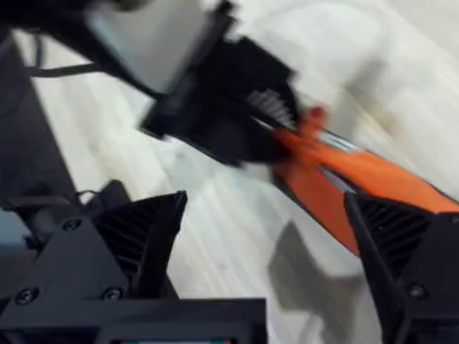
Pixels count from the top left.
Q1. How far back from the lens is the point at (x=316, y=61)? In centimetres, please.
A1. roughly 38.5 centimetres

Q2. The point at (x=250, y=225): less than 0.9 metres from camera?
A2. yes

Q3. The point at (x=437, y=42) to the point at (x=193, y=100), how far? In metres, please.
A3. roughly 0.262 metres

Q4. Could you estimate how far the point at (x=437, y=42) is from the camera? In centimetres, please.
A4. roughly 32.7 centimetres

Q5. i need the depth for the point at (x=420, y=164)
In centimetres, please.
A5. roughly 31.3 centimetres

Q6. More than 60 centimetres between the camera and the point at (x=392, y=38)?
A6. no

